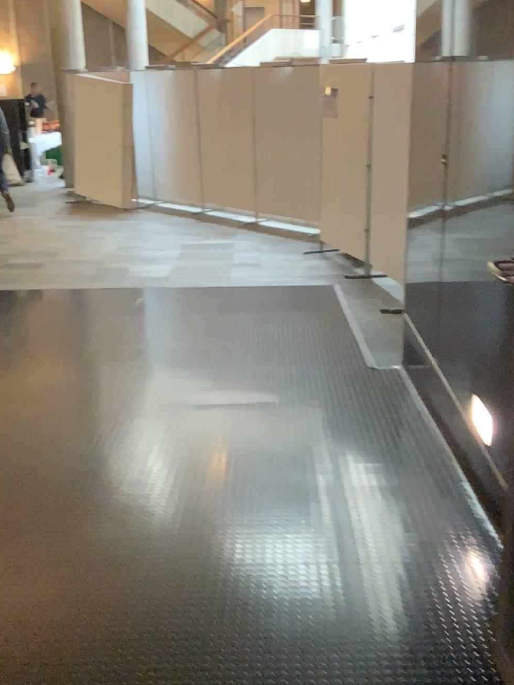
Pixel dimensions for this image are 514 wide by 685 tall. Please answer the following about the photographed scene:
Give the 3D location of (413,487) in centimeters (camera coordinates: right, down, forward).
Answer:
(63, 58, 340)

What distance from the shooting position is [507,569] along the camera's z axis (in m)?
2.05

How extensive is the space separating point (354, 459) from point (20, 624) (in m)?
1.68

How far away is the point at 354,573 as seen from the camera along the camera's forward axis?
9.00ft

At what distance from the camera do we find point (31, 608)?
8.41ft

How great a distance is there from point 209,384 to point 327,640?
2.46 meters

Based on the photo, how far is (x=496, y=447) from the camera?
2.01 m

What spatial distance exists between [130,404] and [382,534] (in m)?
1.87

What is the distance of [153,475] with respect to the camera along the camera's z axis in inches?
140

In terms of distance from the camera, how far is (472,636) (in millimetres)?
2388

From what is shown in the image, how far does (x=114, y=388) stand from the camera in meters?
4.67

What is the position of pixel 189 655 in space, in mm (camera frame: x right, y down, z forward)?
(-187, 869, 2330)

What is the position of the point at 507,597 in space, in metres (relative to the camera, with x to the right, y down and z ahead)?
(0.62, 0.63, 2.07)

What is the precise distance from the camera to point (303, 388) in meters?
4.63

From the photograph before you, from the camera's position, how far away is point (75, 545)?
295cm
